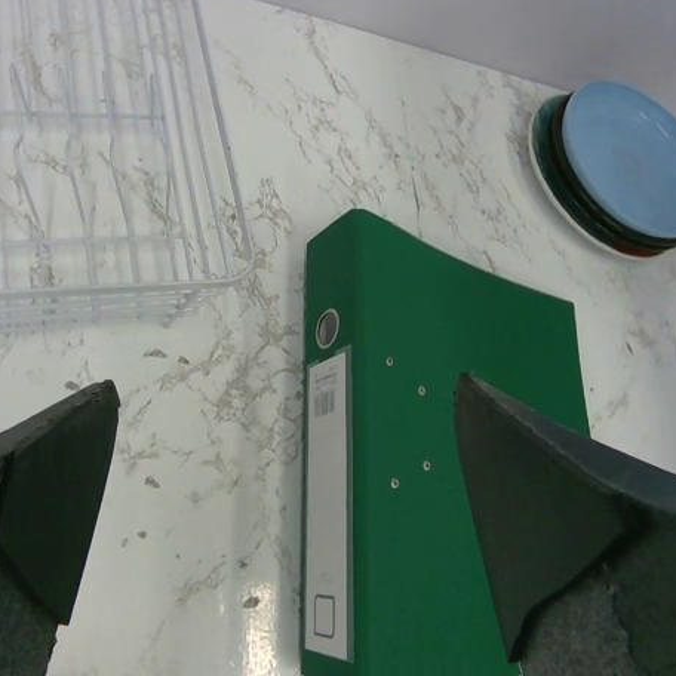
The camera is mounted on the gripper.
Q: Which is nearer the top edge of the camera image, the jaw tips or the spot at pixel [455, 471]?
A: the jaw tips
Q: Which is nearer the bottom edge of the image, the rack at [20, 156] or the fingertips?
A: the fingertips
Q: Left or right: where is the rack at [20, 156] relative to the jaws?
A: left
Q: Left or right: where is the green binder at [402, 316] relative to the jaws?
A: right
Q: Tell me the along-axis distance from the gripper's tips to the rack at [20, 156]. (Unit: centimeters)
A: around 30.2 cm
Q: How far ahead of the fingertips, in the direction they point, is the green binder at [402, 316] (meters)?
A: around 0.193 m
